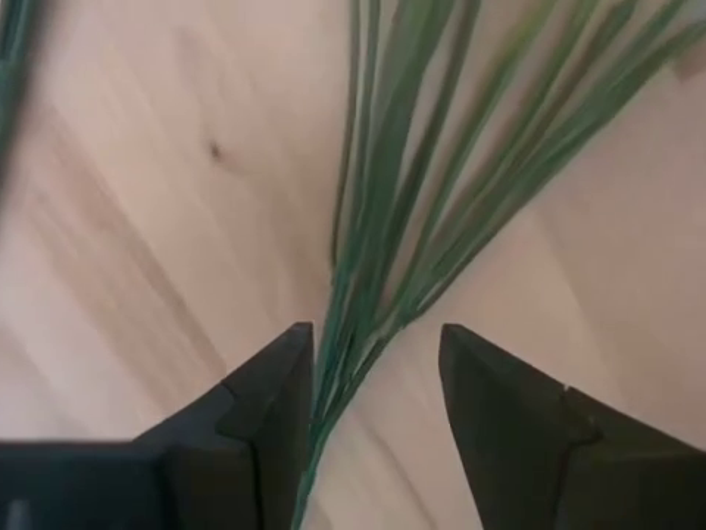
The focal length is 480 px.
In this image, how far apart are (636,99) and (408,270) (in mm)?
69

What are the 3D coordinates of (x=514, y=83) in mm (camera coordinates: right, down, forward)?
(38, -42, 112)

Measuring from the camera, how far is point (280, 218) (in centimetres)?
12.2

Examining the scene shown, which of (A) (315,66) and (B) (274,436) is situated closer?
(B) (274,436)

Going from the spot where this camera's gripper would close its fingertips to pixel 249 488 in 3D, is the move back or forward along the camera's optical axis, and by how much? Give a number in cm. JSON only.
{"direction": "back", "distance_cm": 5.8}

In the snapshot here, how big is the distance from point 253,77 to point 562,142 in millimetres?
76

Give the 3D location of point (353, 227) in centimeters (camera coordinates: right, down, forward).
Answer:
(0.0, -0.9, 12.0)

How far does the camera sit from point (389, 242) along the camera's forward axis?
4.72 inches

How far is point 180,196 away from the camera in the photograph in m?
0.120

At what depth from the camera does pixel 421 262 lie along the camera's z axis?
4.79 inches

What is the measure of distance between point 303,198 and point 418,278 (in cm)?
3.6

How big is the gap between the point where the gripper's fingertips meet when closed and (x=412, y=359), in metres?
0.024

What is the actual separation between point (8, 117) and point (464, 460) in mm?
133

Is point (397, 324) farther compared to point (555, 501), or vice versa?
point (397, 324)

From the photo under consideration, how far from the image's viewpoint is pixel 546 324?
130mm

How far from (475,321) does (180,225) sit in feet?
0.268

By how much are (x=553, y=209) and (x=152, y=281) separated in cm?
10.6

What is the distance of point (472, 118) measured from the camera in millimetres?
114

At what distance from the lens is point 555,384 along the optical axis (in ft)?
0.241

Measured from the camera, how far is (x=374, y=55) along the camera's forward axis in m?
0.112

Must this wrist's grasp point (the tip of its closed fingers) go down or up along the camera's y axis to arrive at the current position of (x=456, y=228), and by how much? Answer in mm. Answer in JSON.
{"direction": "up", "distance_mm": 27}

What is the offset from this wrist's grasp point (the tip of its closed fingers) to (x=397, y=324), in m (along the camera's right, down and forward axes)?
(0.006, -0.002, 0.016)

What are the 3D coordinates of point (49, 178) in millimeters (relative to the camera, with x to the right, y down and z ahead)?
(-78, -22, 118)

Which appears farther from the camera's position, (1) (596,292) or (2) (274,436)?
(1) (596,292)

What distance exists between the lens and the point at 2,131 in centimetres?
11.5
